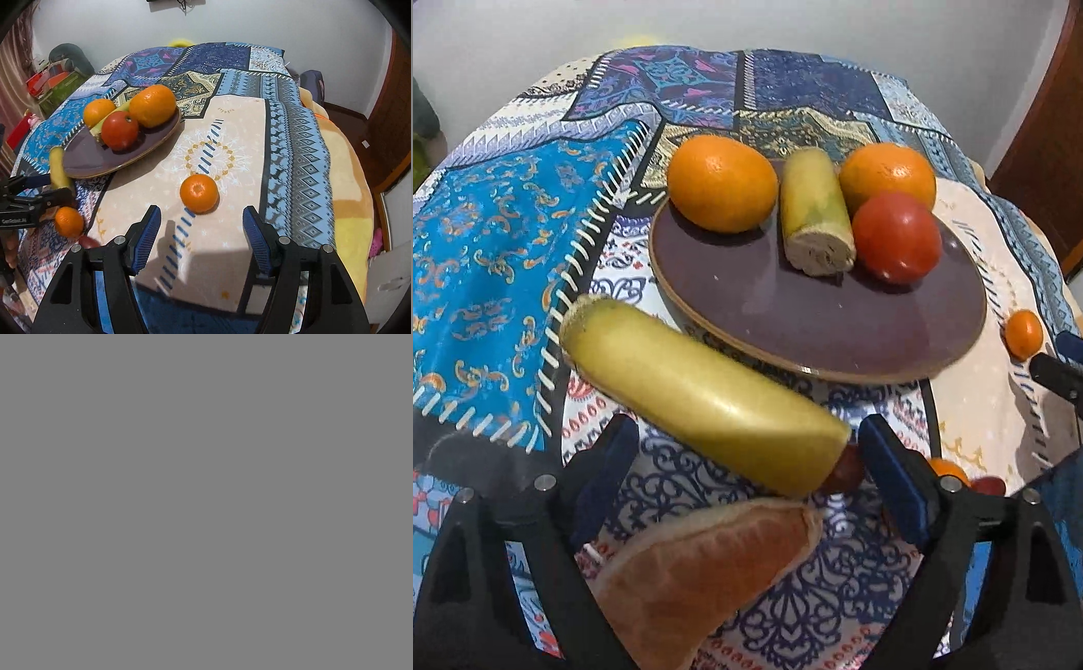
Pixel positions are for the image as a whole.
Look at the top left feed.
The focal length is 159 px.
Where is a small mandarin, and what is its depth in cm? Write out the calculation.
Pixel: (199, 192)
Opposite edges: (190, 175), (209, 211)
Size in pixels = √((209 − 190)² + (211 − 175)²) = 41 px
True size ≈ 3.6 cm
Distance = focal length × true size / size in pixels = 159 × 3.6 / 41 = 14.0 cm
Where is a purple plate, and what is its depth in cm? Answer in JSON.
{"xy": [85, 157], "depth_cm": 18.8}
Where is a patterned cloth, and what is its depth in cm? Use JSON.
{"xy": [295, 128], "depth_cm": 18.5}
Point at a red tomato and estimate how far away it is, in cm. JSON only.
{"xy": [119, 131], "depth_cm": 15.9}
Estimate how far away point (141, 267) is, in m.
0.065
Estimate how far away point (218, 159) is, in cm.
17.2
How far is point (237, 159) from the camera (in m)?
0.167
